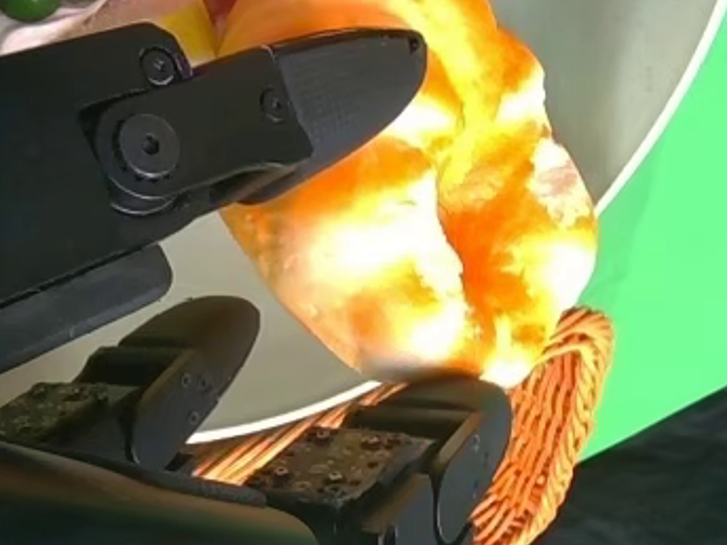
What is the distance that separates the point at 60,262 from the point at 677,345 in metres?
0.532

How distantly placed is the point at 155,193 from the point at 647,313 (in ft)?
1.508

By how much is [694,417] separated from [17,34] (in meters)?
0.940

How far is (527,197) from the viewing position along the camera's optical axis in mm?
155

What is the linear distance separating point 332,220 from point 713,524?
89.9 centimetres

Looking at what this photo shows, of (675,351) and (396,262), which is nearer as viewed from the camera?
(396,262)

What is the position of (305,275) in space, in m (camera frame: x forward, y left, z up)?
(0.129, 0.009, -0.001)

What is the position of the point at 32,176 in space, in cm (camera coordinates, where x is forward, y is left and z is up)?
(7.6, 3.1, 0.9)

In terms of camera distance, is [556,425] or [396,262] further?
[556,425]

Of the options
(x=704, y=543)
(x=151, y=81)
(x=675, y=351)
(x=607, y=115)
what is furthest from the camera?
(x=704, y=543)

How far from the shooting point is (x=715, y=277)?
509mm

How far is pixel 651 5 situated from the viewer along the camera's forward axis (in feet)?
0.681

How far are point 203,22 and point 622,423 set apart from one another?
50.7cm

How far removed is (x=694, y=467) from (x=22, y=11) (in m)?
0.916

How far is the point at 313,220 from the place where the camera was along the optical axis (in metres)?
0.125

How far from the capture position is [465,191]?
157 millimetres

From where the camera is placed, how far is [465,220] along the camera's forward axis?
15.7 cm

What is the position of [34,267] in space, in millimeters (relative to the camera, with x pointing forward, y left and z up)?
(76, 31, 0)

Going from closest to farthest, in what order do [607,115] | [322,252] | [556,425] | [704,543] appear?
1. [322,252]
2. [607,115]
3. [556,425]
4. [704,543]

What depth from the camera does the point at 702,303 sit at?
0.527 meters

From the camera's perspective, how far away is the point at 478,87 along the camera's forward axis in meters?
0.149

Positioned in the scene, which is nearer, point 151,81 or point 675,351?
point 151,81

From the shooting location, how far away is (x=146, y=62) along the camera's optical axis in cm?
8.5
